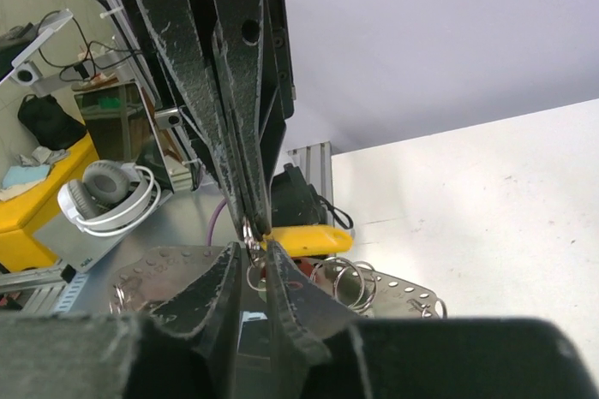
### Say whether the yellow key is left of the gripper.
No.

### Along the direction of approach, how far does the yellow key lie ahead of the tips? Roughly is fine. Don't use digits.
One centimetre.

